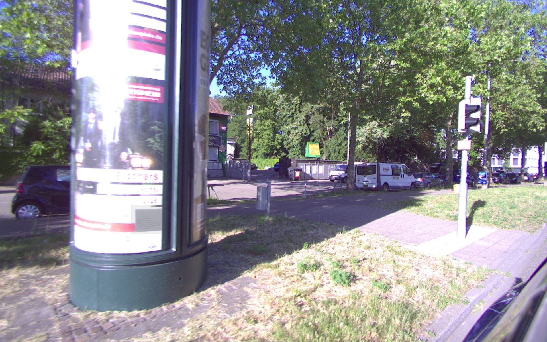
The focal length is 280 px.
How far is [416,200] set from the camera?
1138cm

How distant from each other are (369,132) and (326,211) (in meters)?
28.3

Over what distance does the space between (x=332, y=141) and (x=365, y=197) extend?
2797 centimetres

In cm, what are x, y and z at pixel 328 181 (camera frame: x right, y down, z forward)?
(624, 137, 3013)

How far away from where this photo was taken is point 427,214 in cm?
892

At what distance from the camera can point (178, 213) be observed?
8.17 m

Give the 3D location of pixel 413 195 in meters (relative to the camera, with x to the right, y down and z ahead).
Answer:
(7.22, 1.33, 14.19)

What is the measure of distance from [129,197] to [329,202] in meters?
9.02

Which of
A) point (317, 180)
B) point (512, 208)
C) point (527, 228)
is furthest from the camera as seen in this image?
point (317, 180)

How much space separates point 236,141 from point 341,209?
2474 inches

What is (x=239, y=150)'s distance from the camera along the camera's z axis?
243 feet

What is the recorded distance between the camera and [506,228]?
7.24m

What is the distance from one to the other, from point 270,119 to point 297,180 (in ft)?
73.2

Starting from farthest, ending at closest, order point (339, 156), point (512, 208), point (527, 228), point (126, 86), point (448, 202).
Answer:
point (339, 156), point (448, 202), point (512, 208), point (527, 228), point (126, 86)

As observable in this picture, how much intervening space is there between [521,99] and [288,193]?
53.9 ft

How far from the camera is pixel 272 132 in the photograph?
1999 inches

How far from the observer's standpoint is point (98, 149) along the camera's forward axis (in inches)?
110

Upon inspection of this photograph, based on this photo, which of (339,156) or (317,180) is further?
(339,156)

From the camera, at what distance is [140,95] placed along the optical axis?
111 inches

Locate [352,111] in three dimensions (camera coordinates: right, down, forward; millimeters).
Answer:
(4399, -2916, 15110)

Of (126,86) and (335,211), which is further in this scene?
(335,211)

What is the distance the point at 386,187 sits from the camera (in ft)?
56.8

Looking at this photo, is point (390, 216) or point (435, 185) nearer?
point (390, 216)
